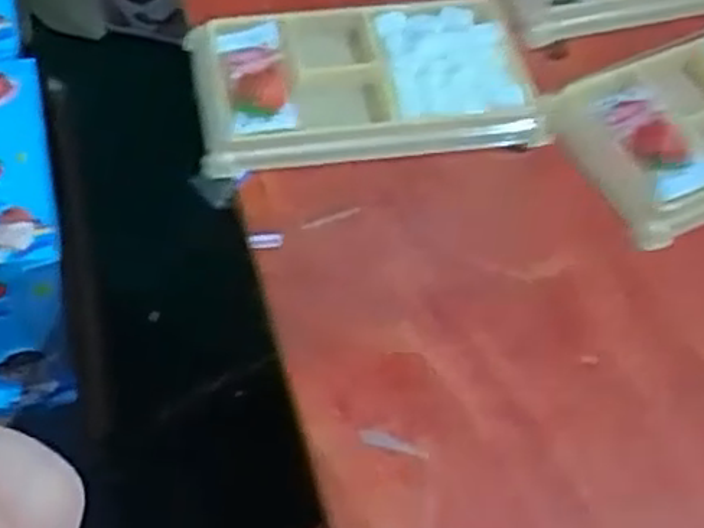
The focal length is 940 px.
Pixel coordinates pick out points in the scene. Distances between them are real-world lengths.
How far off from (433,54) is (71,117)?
0.947 meters

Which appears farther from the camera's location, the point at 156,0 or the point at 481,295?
the point at 156,0

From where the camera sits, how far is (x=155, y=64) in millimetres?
1290

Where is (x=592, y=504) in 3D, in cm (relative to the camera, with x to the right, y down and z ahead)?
(7.9, 8.0, 31.9)

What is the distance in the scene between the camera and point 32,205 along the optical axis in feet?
1.677

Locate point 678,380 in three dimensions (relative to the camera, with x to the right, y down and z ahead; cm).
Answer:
(11.6, 4.2, 35.1)

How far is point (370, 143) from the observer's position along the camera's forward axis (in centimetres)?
38.2

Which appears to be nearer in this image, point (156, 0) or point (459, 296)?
point (459, 296)

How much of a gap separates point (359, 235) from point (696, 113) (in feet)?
0.481

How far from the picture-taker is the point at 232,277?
1.072 m

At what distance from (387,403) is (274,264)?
6.9 centimetres

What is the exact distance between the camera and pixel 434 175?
0.389 meters

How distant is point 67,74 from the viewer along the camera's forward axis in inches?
50.04

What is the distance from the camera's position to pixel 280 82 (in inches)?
15.22

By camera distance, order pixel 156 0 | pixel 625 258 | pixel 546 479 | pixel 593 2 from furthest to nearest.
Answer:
pixel 156 0
pixel 593 2
pixel 625 258
pixel 546 479

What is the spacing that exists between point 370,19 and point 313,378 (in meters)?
0.166

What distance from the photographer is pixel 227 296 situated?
1074 mm

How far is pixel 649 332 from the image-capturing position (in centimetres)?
35.8

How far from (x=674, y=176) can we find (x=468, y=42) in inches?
3.92

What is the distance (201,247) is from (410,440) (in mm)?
797

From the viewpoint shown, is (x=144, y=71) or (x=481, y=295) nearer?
(x=481, y=295)

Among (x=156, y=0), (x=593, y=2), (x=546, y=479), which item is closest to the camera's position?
(x=546, y=479)

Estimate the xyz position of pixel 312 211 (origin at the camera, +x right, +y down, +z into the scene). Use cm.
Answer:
(-1.6, -2.0, 36.9)
